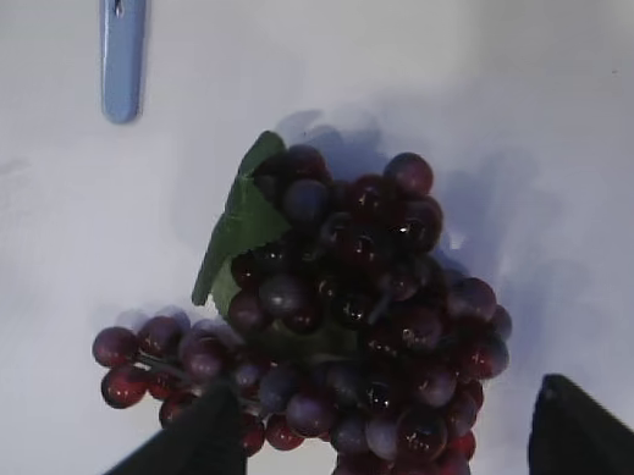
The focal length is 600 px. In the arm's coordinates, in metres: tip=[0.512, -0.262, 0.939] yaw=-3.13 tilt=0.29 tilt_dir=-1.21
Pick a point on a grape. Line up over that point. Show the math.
Grape: at (114, 347)
Spot straight below the gripper: (405, 299)
Error right in the picture ≈ -0.127 m
Error up in the picture ≈ -0.029 m
Picture right, in the arm's axes = (cos(yaw), sin(yaw)) = (cos(-3.13), sin(-3.13)) = (-1.000, -0.012)
Picture up, in the arm's axes = (-sin(yaw), cos(yaw)) = (0.012, -1.000)
Move = error right * picture right + error up * picture up = -0.127 * (-1.000, -0.012) + (-0.029) * (0.012, -1.000) = (0.127, 0.031) m
Goal = tip + move = (0.512, -0.262) + (0.127, 0.031) = (0.639, -0.231) m
Length of the move = sqrt(0.127^2 + 0.031^2) = 0.131 m
Lined up before moving (within 0.02 m)? 0.131 >= 0.02, so no
